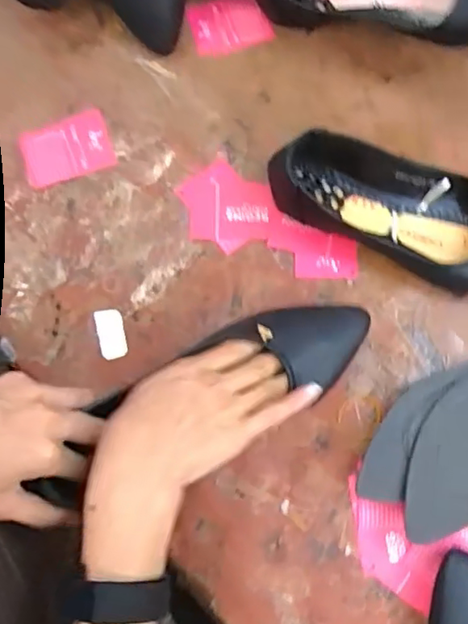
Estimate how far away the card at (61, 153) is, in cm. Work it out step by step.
Edge pixels: (23, 162), (108, 133)
Physical span ≈ 8.0 cm
Span in pixels = √((108 - 23)² + (162 - 133)²) = 90 px
Focal length ≈ 580 px
Distance from the camera = focal length · physical span / span in pixels = 580 · 8.0 / 90 = 51.6 cm
